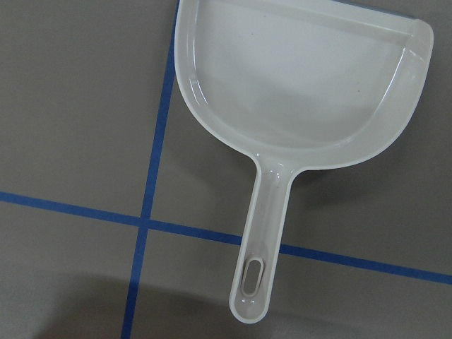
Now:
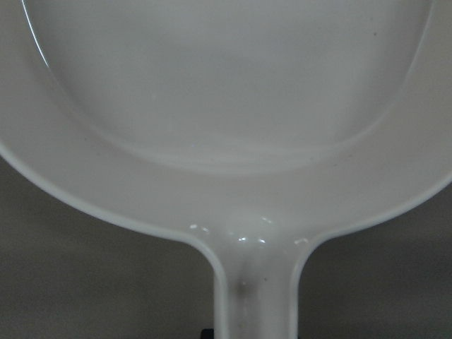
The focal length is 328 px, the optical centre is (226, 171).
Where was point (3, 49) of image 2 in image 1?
out of view
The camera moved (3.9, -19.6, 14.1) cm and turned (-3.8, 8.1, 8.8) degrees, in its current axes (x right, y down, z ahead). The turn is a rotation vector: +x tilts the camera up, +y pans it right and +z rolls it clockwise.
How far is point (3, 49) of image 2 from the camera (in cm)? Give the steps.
Match in image 1: out of view, so can't triangulate
Depth by eye ~ 12.9 cm
